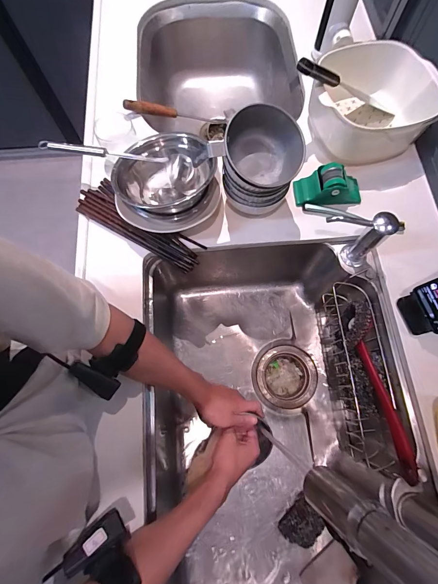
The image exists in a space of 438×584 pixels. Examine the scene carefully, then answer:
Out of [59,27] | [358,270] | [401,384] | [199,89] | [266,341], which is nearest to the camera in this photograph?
[401,384]

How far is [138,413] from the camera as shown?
47.2 centimetres

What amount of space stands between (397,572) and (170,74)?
113.0 cm

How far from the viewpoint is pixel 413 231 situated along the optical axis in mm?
555

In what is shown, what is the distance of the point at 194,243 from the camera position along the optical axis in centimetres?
55.4

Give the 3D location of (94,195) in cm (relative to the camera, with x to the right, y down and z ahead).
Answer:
(-23.1, -18.1, 56.8)

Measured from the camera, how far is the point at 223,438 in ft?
1.689

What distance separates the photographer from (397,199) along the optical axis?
0.580 meters

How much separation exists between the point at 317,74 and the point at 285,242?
0.280 metres

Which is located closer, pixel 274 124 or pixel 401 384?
pixel 274 124

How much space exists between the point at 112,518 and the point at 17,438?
7.04 inches

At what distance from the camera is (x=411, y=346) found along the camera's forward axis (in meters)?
0.494

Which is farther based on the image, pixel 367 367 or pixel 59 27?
pixel 59 27

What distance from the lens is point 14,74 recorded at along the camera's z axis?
121.3 cm

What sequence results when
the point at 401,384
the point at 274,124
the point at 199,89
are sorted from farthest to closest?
the point at 199,89 → the point at 401,384 → the point at 274,124

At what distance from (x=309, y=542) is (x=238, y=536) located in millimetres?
136

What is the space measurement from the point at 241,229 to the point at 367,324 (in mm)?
279

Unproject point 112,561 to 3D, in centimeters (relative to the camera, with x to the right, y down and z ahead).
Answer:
(-12.2, 31.3, 36.1)

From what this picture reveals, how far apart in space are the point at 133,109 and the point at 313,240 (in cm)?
46.7

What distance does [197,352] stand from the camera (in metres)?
0.713

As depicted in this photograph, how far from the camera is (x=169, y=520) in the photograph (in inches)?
16.45

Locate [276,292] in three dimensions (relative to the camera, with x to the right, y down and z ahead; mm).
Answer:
(147, 0, 752)
